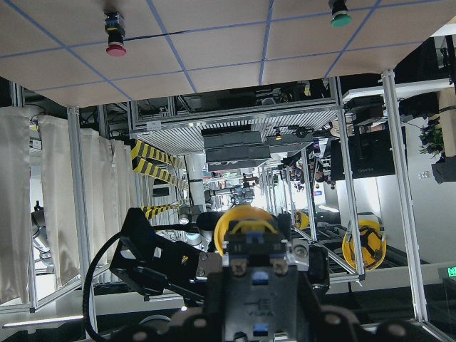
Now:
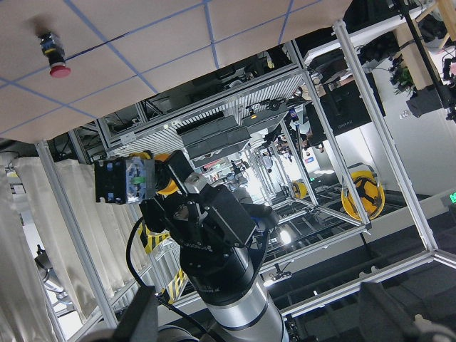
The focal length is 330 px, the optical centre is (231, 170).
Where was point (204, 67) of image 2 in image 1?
[247, 80]
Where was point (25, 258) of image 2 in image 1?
[22, 211]
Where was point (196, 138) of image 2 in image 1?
[218, 144]
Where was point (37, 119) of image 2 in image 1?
[77, 86]
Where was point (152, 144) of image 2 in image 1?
[174, 138]
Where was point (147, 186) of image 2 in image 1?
moved
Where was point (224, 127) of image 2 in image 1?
[247, 140]
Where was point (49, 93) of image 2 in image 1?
[97, 66]
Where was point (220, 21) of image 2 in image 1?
[277, 42]
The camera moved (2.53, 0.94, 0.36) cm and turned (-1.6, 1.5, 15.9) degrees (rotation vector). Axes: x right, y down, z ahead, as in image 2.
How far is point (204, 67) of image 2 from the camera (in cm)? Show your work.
Match in image 1: (247, 80)
Lens distortion: small
Corrected for the turn = (247, 80) rotated by (1.6, -1.5, -15.9) degrees = (212, 70)
Parallax in x = 212 - 204 = 8 px, too small to triangulate
Estimated depth: about 111.5 cm
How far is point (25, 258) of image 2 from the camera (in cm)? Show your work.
Match in image 1: (22, 211)
Lens distortion: small
Corrected for the turn = (22, 211) rotated by (1.6, -1.5, -15.9) degrees = (29, 260)
Parallax in x = 29 - 25 = 4 px, too small to triangulate
Estimated depth: about 190.8 cm
